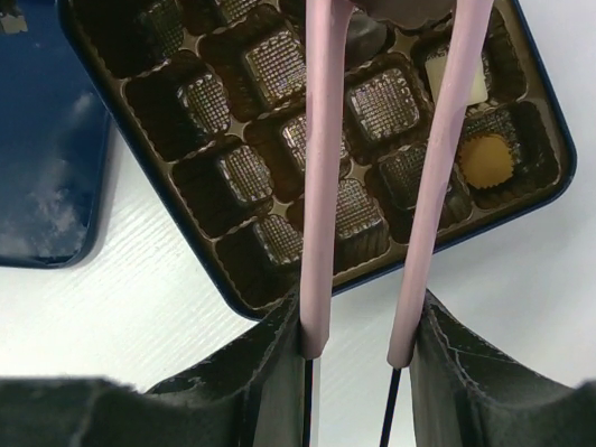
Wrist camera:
Need depth of the spot at x=340, y=314 from the camera.
1. 166 millimeters
2. 581 millimeters
3. 310 millimeters
3. 310 millimeters
Need the camera-distance difference: the spot at x=259, y=189 minus the spot at x=531, y=154.
1. 47 millimeters
2. 30 millimeters
3. 72 millimeters
1. 47 millimeters
Checking: how far is the spot at x=259, y=189 from the spot at x=122, y=320?
1. 196 millimeters
2. 136 millimeters
2. 136 millimeters
Tell me the distance from the viewpoint to the spot at x=122, y=320.
1. 606 millimeters
2. 331 millimeters
2. 331 millimeters
For this image, is the spot at x=381, y=341 less than 700 millimeters away from the camera?
1. Yes
2. No
1. Yes
Compute the depth of the spot at x=255, y=348 in camera coordinates.
1. 28 millimeters
2. 51 millimeters
3. 94 millimeters
3. 94 millimeters
What is the depth value of the spot at x=475, y=127?
1. 137 millimeters
2. 237 millimeters
2. 237 millimeters
